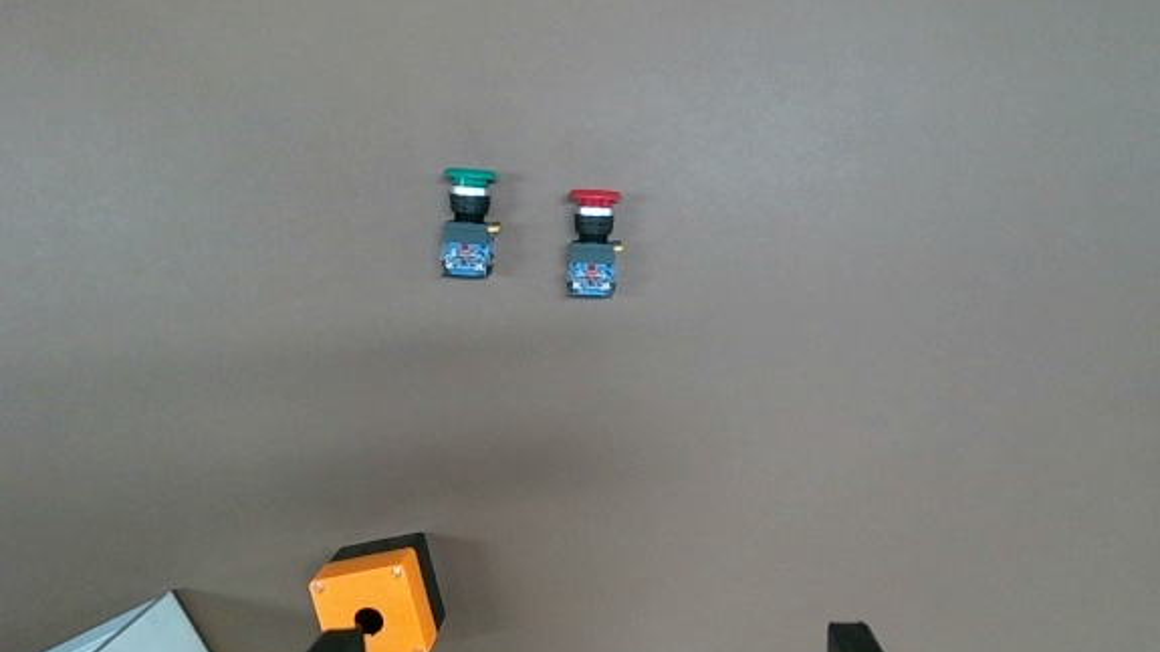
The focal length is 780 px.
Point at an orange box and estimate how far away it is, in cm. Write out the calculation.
Location: (378, 588)
Edges: (317, 617), (436, 593)
Size in the image = sqrt((436 - 317)**2 + (617 - 593)**2) = 121 px
True size ~ 8.7 cm
Depth = focal length * true size / size in the image = 780 * 8.7 / 121 = 56.1 cm
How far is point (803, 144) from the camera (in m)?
0.593
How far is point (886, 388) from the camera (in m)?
0.628
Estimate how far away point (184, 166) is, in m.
0.578
